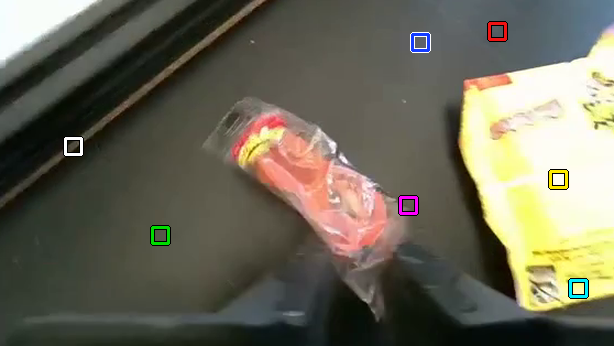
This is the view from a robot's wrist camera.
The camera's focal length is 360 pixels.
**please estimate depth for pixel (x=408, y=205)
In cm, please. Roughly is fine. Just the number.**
12

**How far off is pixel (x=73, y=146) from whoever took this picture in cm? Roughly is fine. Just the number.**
11

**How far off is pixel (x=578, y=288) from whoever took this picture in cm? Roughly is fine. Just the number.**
11

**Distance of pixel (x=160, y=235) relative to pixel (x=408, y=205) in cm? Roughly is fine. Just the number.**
8

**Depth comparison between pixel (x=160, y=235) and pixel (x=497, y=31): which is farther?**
pixel (x=497, y=31)

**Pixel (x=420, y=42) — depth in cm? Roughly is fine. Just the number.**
14

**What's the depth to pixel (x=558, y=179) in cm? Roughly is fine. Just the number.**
11

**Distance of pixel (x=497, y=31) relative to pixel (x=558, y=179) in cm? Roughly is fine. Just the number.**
7

